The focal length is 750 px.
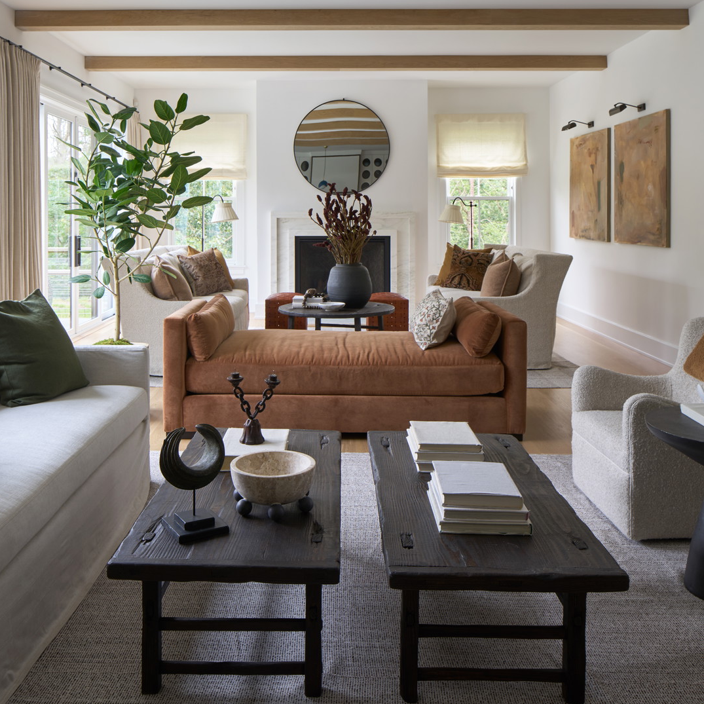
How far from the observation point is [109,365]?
3.14 m

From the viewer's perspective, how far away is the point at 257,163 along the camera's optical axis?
8.67m

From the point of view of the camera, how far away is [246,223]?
934 centimetres

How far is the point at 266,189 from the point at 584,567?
751 cm

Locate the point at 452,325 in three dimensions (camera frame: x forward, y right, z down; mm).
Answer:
(4059, 544, -146)

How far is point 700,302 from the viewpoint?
5568 mm

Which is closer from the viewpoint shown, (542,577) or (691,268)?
(542,577)

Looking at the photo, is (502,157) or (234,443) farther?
(502,157)

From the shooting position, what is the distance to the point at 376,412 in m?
3.82

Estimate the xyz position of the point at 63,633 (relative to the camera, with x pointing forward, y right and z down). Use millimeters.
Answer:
(2089, -808, 788)

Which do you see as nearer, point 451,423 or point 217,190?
point 451,423

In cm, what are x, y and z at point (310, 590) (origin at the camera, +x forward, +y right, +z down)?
(176, -10, 56)

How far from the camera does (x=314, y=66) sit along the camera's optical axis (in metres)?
7.26

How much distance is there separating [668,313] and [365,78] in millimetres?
4342

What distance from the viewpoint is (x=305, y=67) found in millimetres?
7263

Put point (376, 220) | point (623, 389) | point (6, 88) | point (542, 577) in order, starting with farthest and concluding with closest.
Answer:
1. point (376, 220)
2. point (6, 88)
3. point (623, 389)
4. point (542, 577)

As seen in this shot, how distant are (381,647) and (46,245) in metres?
5.53

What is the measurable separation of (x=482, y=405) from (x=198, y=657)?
220 cm

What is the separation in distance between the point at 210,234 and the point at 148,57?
252 cm

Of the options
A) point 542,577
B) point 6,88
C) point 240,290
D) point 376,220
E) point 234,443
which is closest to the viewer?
point 542,577

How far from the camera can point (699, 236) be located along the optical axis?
557 cm

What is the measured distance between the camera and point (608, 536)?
109 inches

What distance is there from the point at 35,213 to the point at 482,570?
17.4 ft
